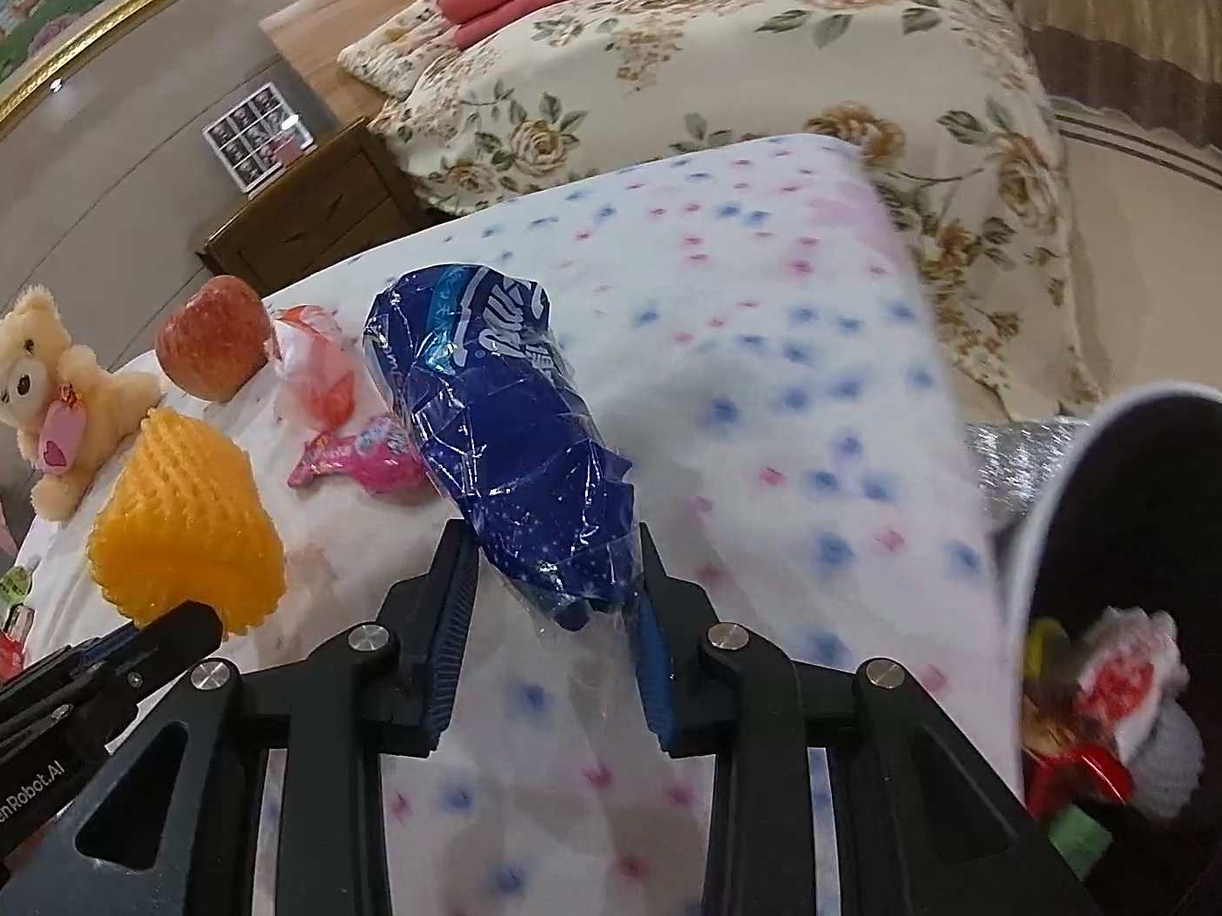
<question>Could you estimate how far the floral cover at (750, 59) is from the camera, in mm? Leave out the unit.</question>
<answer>614</answer>
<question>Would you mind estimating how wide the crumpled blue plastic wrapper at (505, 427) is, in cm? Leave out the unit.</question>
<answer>3.7</answer>
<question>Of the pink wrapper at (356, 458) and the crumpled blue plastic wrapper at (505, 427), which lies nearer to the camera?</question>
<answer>crumpled blue plastic wrapper</answer>
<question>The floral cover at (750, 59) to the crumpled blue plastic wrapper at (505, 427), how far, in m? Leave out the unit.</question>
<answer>0.762</answer>
